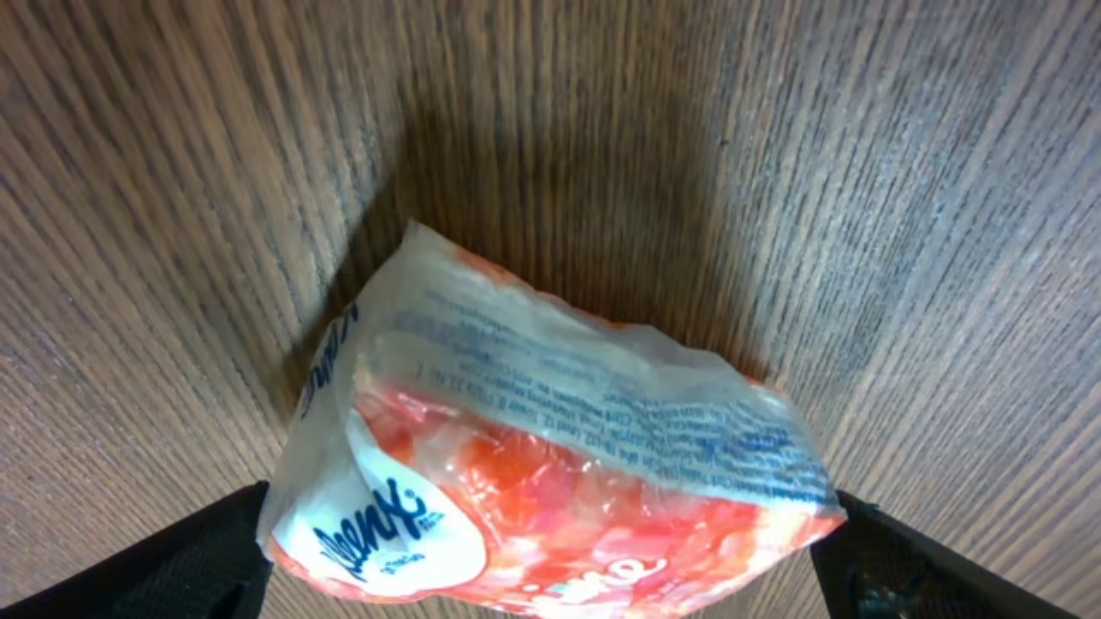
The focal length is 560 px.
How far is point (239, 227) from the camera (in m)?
0.081
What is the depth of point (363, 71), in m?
0.067
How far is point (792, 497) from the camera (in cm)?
8.0
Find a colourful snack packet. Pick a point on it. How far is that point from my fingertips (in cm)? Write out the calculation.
Where the fingertips would meet: pixel (544, 512), depth ≈ 9.5 cm
Colourful snack packet: pixel (544, 470), depth ≈ 6.8 cm
Ahead = object depth - fingertip depth = 6.8 - 9.5 = -2.7 cm
Right of the fingertips ≈ 0.0 cm
Down from the fingertips ≈ -1.5 cm
Distance = √(ahead² + right² + down²) = √((-2.7)² + 0.0² + (-1.5)²) = 3.1 cm
